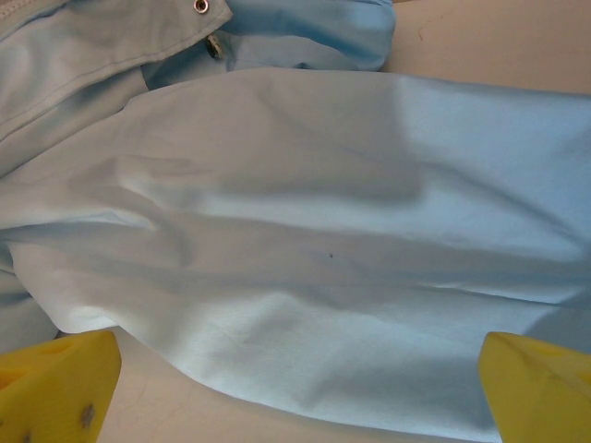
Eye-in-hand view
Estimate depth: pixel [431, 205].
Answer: Pixel [431, 205] sits about 17.1 cm away.
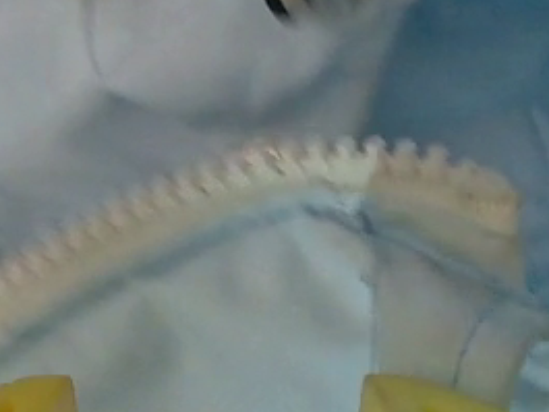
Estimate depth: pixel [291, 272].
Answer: Pixel [291, 272] sits about 13.6 cm away.
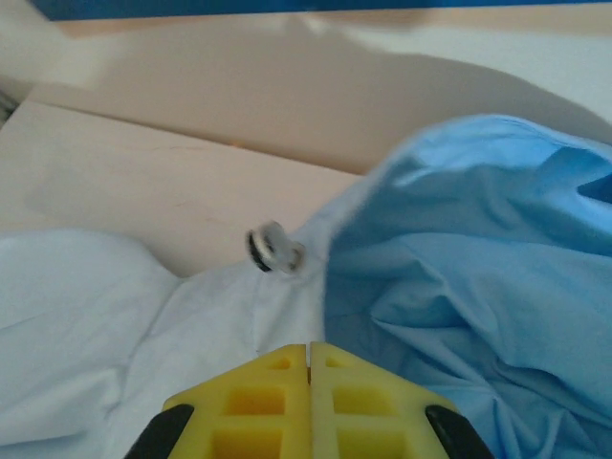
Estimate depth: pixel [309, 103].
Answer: Pixel [309, 103] sits about 23.3 cm away.
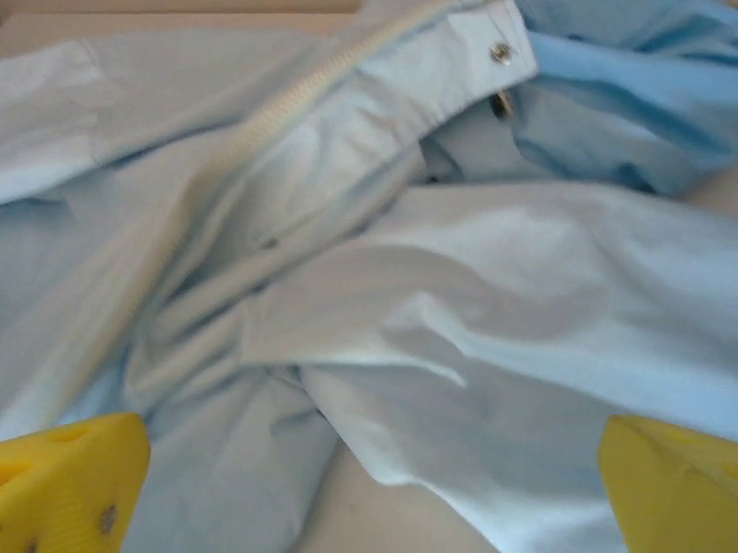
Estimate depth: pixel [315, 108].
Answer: Pixel [315, 108] sits about 22.7 cm away.
